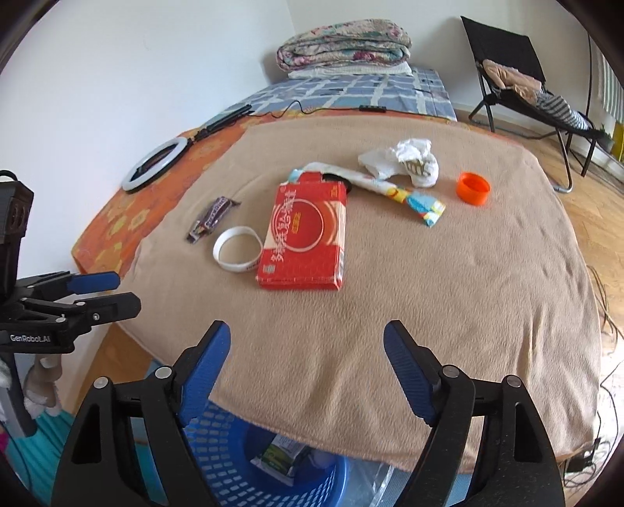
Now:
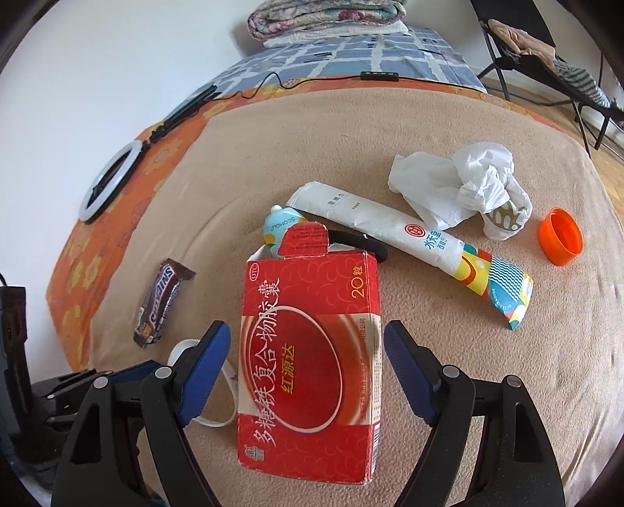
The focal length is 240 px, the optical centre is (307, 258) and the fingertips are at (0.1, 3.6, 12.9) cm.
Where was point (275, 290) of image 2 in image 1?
[293, 194]
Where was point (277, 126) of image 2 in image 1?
[297, 135]
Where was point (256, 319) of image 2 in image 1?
[282, 205]
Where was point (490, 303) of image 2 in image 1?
[408, 207]
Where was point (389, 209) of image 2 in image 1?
[357, 172]
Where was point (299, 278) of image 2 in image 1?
[306, 190]
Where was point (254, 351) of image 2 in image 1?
[279, 218]
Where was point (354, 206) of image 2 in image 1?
[337, 169]
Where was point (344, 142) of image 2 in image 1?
[339, 145]
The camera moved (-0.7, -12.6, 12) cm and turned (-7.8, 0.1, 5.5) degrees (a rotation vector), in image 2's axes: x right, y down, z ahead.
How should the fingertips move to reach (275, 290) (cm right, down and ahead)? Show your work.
Same point in image 1: (293, 194)
Lens distortion: small
Without the rotation = (293, 194) rotated by (7.8, -0.1, -5.5) degrees = (284, 159)
Parallax in y = 159 - 290 = -131 px
Pixels from centre = 159 - 258 = -99 px
Depth = (focal length · move down - pixels from centre · move ahead) / parallax = (240 · (-12.6) - (-99) · 12) / (-131) = (-3024 - (-1188)) / (-131) = -1836 / (-131) = 14.0 cm
Right of the camera = (x - centre x) · depth / focal length = (275 - 307) · 14.0 / 240 = -1.9 cm
Down from the camera = (y - centre y) · depth / focal length = (290 - 258) · 14.0 / 240 = 1.9 cm
Offset = (right, down, depth) - fingertips = (-1.9, 1.9, 14.0) - (0.1, 3.6, 12.9) = (-2.0, -1.7, 1.1) cm
Between the fingers? no
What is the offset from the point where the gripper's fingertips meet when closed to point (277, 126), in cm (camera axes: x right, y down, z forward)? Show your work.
Same point in image 1: (297, 135)
Lens distortion: too large to triangulate
Depth ≈ 27.3 cm
Right of the camera ≈ -3.9 cm
Down from the camera ≈ -17.0 cm
Offset = (right, down, depth) - fingertips = (-3.9, -17.0, 27.3) - (0.1, 3.6, 12.9) = (-4.0, -20.6, 14.4) cm
Between the fingers? no
